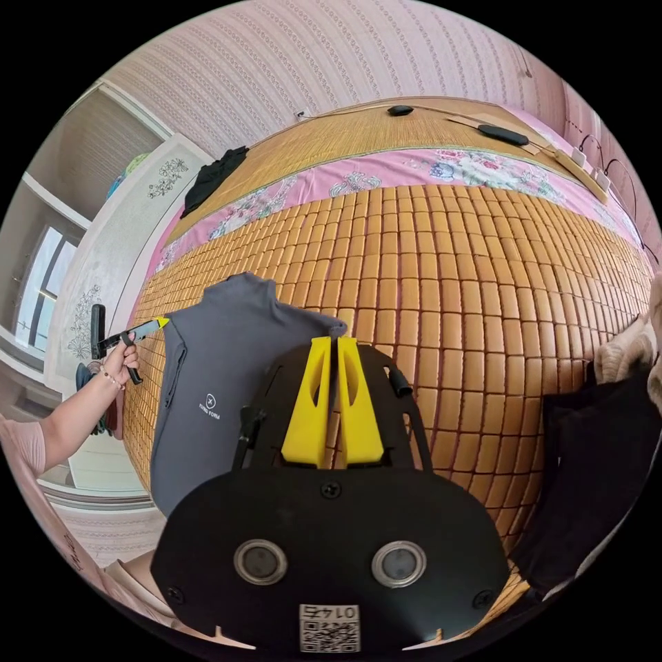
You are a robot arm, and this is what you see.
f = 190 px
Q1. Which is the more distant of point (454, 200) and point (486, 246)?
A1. The more distant is point (454, 200).

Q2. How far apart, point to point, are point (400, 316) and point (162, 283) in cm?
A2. The distance is about 93.0 cm.

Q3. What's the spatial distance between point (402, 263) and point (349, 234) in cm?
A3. About 10.6 cm, straight-line.

